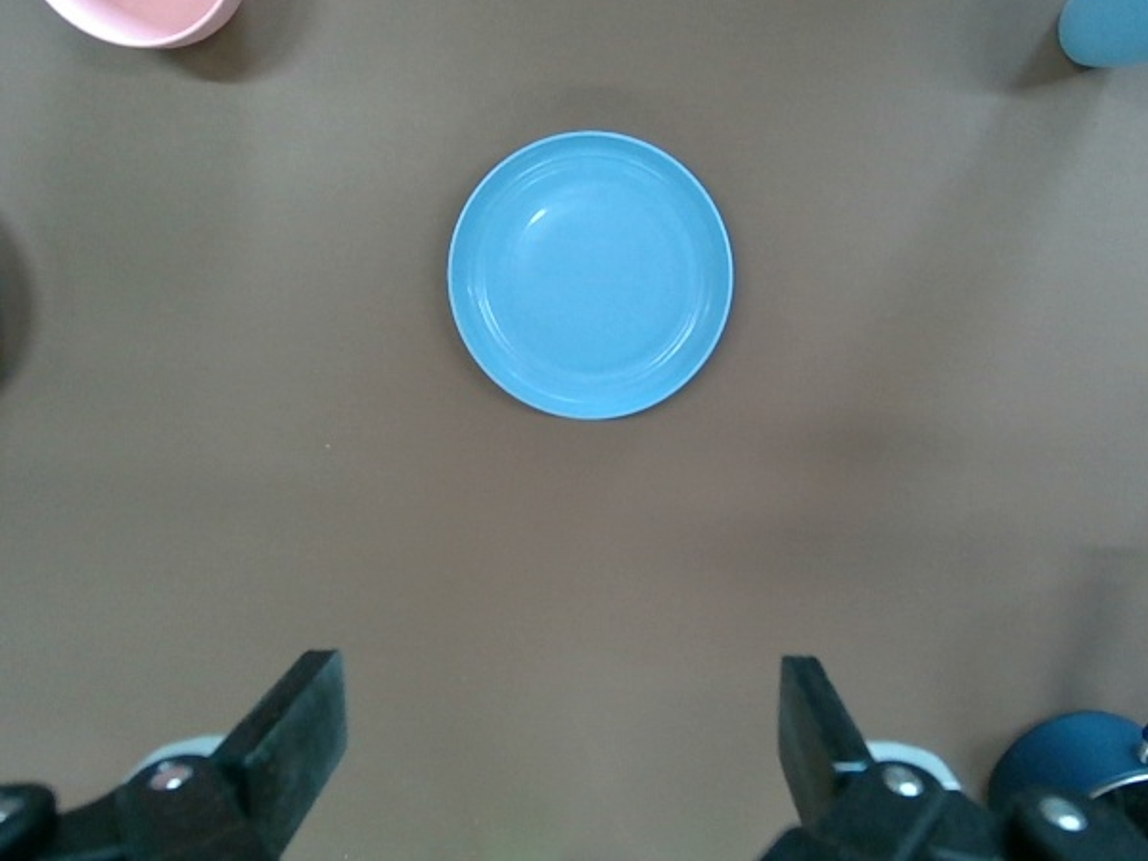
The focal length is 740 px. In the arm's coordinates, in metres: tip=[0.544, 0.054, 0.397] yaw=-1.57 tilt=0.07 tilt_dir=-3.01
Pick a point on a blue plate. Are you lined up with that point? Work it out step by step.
Blue plate: pixel (589, 271)
Where the gripper would land: (592, 387)
Gap right in the image ≈ -0.001 m
Gap up in the image ≈ 0.084 m
Image right, in the arm's axes = (cos(yaw), sin(yaw)) = (cos(-1.57), sin(-1.57)) = (0.001, -1.000)
Image up, in the arm's axes = (-sin(yaw), cos(yaw)) = (1.000, 0.001)
Move = gap right × image right + gap up × image up = -0.001 × (0.001, -1.000) + 0.084 × (1.000, 0.001) = (0.084, 0.001) m
Target = tip + move = (0.544, 0.054) + (0.084, 0.001) = (0.628, 0.055) m
Length of the move = √(0.084² + 0.001²) = 0.084 m
Lined up (within 0.02 m)? 0.084 ≥ 0.02, so no
